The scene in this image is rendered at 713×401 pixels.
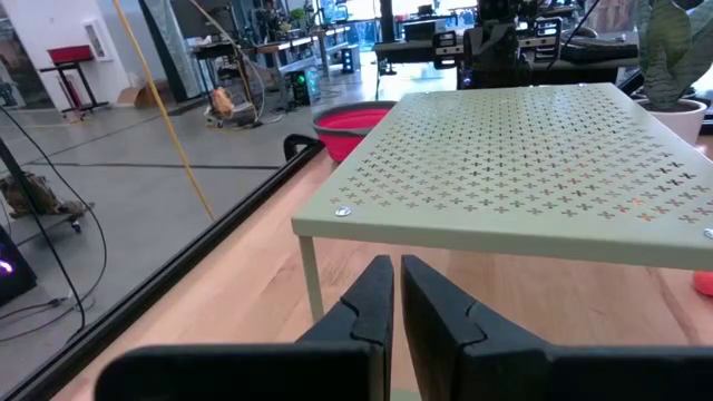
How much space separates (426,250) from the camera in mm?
415

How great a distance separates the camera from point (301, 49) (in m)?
5.075

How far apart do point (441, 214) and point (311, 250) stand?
3.18 inches

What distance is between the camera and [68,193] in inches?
115.61

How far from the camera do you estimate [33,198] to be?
2.547m

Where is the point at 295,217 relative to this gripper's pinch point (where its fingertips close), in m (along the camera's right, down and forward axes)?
(-0.047, -0.011, 0.098)

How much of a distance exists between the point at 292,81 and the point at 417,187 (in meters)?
5.214

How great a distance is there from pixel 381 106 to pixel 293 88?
4.658m

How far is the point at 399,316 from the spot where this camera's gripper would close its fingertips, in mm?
234

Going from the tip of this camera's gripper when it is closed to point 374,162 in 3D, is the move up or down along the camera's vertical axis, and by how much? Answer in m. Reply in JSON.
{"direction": "up", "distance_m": 0.050}

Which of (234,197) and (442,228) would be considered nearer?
(442,228)

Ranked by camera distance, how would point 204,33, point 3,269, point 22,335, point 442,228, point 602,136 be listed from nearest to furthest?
1. point 442,228
2. point 602,136
3. point 22,335
4. point 3,269
5. point 204,33

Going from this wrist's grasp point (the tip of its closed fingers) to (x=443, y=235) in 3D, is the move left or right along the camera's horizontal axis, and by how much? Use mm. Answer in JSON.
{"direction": "right", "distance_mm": 32}

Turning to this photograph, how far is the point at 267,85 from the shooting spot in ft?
16.274

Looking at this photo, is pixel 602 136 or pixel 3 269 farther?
pixel 3 269

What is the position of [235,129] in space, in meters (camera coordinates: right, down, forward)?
(-1.523, -0.917, 4.434)

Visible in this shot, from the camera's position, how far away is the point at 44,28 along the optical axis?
206.50 inches

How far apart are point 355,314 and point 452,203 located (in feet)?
0.463

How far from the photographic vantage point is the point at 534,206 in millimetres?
185

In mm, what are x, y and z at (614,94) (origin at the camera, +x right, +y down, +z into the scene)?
(241, -104, 337)

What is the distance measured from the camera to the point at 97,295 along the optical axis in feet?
6.020

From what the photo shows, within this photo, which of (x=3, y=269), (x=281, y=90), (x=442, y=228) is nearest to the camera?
(x=442, y=228)

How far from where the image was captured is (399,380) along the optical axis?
0.273m

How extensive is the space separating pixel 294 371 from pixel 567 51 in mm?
1149

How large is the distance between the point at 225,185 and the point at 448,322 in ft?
10.172

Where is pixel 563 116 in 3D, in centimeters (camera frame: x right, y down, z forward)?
(17.3, -7.4, 30.3)
